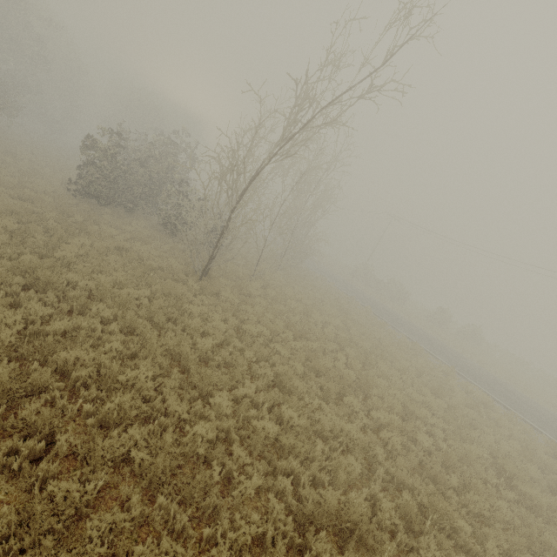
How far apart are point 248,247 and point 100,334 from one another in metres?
21.5

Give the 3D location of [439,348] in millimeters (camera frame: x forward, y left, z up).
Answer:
(22828, -13162, -5743)

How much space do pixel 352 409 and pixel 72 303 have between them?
871 centimetres

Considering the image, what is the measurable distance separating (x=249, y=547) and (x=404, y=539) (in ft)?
10.4

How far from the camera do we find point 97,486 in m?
3.91

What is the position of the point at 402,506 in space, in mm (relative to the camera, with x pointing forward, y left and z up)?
(5773, -2571, -4736)

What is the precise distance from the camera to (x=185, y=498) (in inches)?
178

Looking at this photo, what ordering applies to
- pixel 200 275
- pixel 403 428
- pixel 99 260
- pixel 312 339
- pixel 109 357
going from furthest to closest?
pixel 200 275 > pixel 312 339 > pixel 99 260 > pixel 403 428 > pixel 109 357

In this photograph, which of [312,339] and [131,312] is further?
[312,339]

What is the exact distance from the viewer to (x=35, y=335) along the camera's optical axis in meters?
5.70

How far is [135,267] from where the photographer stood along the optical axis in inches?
445

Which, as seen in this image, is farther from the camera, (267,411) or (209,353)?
(209,353)

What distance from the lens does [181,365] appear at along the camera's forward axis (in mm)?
7445

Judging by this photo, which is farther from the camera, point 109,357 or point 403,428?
point 403,428

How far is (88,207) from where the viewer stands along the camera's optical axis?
15836 mm

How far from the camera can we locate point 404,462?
7254 mm

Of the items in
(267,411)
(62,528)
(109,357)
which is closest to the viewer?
(62,528)

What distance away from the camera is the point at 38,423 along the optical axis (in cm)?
427

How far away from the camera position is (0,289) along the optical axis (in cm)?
717

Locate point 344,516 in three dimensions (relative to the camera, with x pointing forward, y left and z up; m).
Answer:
(4.86, -1.15, -4.16)
